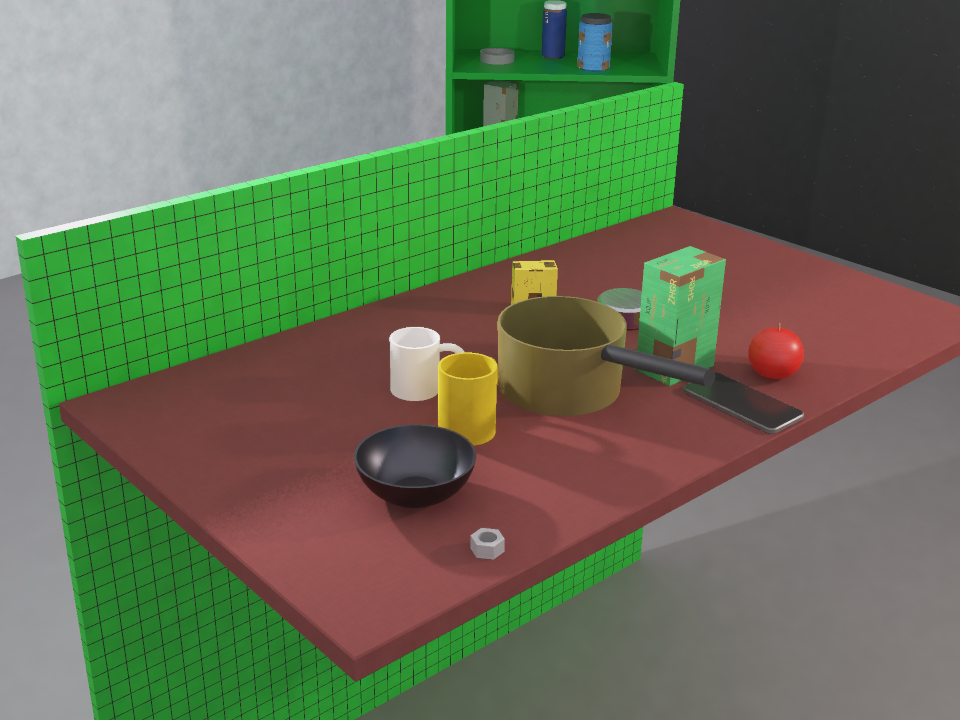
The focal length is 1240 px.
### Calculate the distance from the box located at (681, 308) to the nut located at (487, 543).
1.6 ft.

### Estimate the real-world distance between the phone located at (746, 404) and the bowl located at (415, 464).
1.5 ft.

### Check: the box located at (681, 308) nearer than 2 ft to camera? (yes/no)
No.

